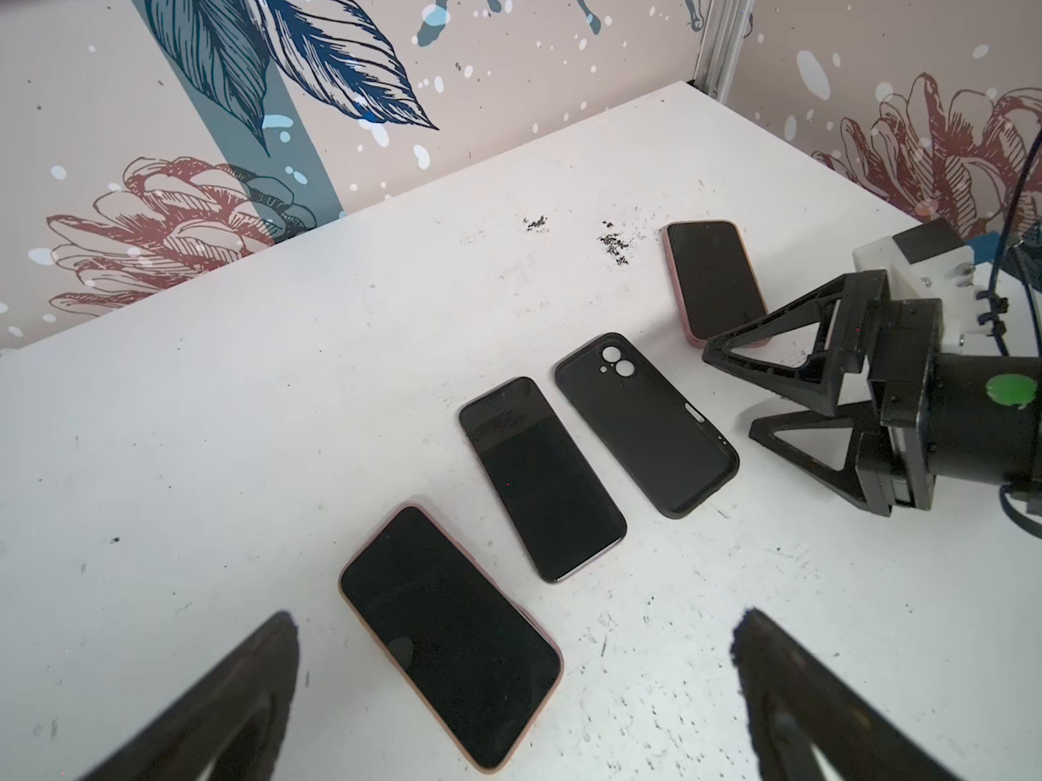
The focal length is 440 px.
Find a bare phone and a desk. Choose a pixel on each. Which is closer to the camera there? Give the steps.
Bare phone: at (543, 480), depth ≈ 33.2 cm
Desk: at (229, 440), depth ≈ 37.6 cm
Compare the depths: 33.2 < 37.6
Answer: bare phone
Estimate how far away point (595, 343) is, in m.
0.40
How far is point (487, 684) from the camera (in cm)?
26.3
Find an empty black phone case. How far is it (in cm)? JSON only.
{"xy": [647, 427], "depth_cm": 35.1}
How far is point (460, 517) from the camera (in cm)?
32.7
